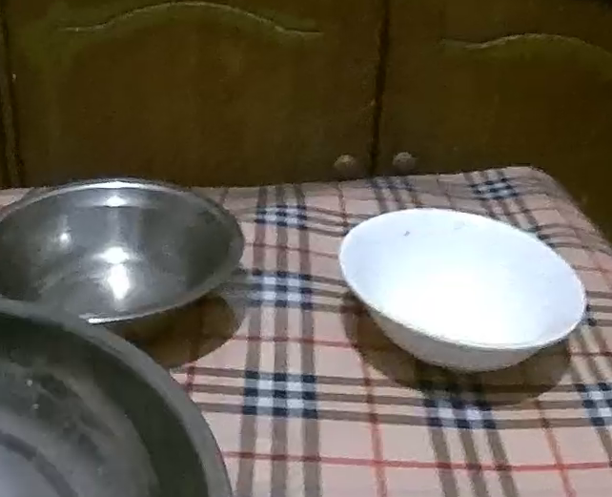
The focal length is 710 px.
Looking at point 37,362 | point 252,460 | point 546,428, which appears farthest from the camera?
point 546,428

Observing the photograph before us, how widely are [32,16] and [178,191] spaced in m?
0.324

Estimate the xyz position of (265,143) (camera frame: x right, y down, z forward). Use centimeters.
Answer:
(-3.9, -10.8, 72.3)

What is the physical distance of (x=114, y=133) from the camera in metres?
0.716

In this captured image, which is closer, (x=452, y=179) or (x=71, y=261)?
(x=71, y=261)

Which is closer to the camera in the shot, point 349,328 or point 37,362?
point 37,362

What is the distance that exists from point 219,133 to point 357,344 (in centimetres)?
35.5

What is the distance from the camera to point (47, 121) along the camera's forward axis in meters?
0.710

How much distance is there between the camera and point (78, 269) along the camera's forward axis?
46.5 centimetres

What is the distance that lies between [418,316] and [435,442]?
0.109 metres

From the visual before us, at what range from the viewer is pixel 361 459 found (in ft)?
1.134

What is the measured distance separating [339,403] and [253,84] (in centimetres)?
40.6

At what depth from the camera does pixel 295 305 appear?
460 millimetres

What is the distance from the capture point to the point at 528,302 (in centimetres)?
44.4

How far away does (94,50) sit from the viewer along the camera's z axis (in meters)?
0.678

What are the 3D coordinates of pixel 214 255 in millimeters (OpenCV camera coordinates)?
(-57, 4, 441)

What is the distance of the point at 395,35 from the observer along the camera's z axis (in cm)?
67.6

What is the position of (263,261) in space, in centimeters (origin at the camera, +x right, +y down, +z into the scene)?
(-3.0, 0.9, 49.8)

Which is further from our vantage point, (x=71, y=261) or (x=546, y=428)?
(x=71, y=261)

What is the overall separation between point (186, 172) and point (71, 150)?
124mm

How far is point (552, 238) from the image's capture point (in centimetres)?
57.6

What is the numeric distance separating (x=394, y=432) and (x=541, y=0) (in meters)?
0.490

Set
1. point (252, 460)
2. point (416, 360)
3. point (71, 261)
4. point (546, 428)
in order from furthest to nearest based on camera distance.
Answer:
point (71, 261), point (416, 360), point (546, 428), point (252, 460)
